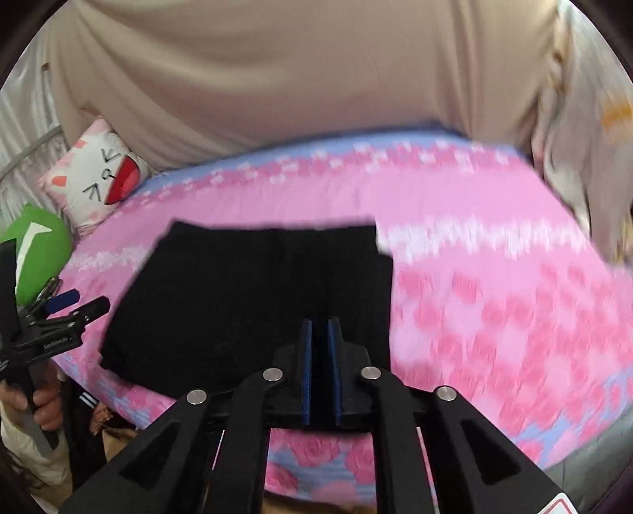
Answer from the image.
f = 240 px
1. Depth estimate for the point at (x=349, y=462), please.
It's roughly 13.3 centimeters from the lens.
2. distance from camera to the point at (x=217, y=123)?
Somewhere near 52.2 centimeters.
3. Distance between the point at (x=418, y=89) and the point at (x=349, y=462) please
The distance is about 63.5 centimeters.
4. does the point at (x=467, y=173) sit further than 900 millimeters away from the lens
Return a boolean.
false
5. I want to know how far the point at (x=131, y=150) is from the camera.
Its depth is about 62.0 centimeters.
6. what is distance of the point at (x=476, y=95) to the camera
Somewhere near 36.6 centimeters.
